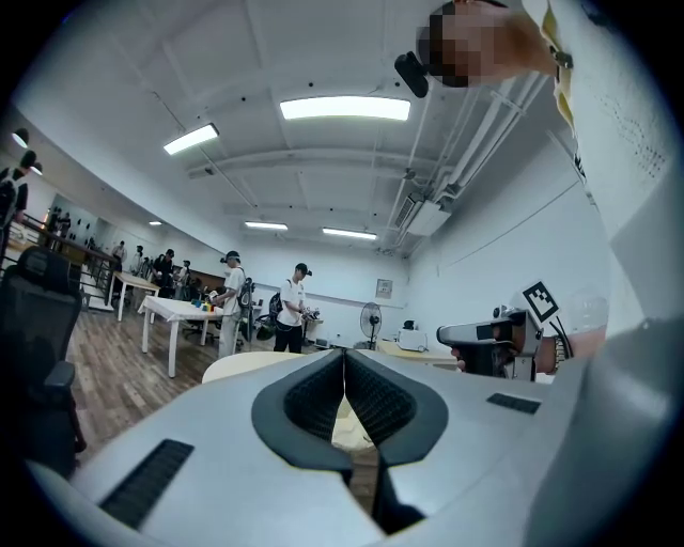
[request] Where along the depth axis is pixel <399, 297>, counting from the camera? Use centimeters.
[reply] 546.6 centimeters.
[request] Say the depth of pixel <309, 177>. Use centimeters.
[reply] 341.1 centimeters.
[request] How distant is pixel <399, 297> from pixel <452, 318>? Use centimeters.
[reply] 289.4 centimeters.
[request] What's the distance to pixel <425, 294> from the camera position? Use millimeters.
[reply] 3891 millimeters.
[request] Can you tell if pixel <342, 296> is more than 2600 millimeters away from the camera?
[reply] Yes.
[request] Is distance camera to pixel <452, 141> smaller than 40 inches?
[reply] No.
